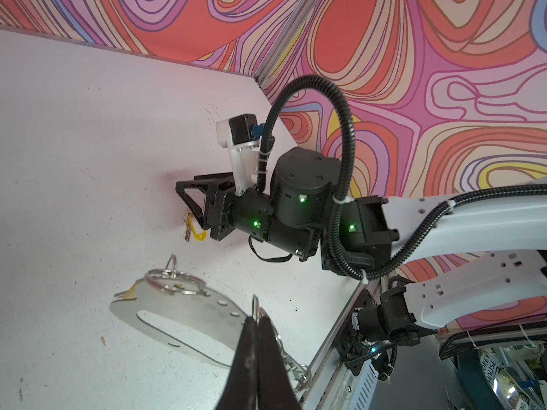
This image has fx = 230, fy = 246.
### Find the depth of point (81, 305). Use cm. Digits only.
25.3

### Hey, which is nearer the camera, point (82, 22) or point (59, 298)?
point (59, 298)

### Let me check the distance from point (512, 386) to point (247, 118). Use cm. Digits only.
98.2

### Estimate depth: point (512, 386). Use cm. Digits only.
69.3

